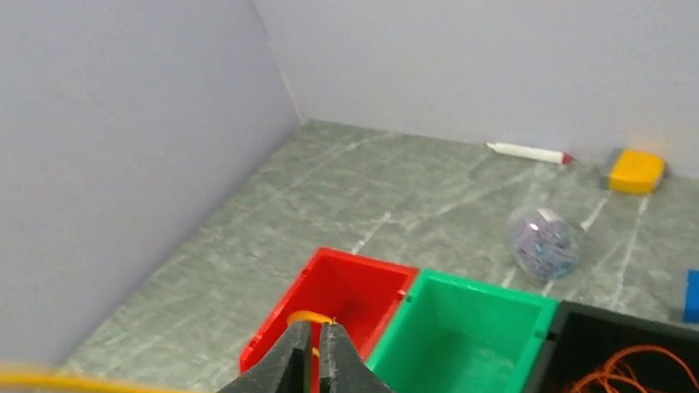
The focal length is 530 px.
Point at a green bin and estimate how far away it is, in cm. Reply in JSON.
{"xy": [464, 339], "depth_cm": 49.4}
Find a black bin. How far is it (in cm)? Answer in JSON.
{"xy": [592, 333], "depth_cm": 38.6}
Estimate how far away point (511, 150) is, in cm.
64.0
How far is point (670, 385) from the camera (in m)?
0.374
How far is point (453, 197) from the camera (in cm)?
63.2
